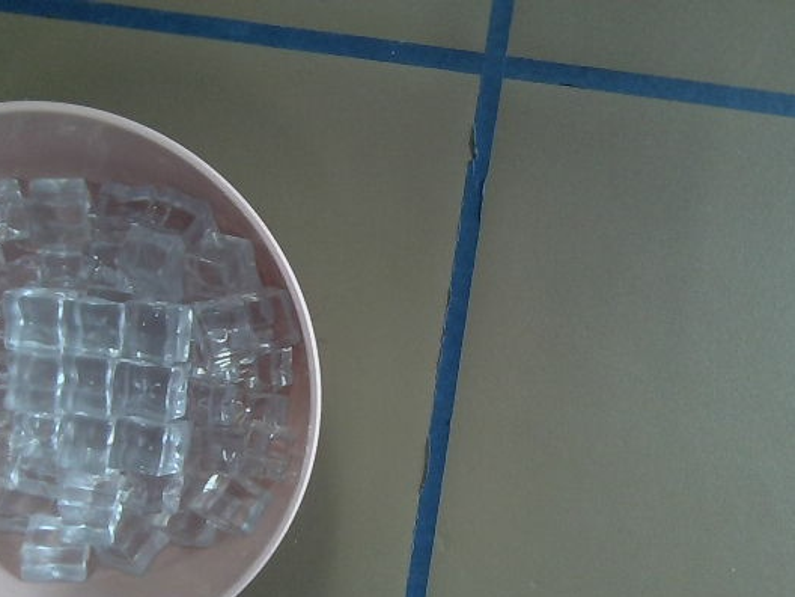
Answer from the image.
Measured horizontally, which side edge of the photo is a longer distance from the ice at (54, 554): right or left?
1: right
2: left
1: right
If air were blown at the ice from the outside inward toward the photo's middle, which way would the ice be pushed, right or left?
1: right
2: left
1: right
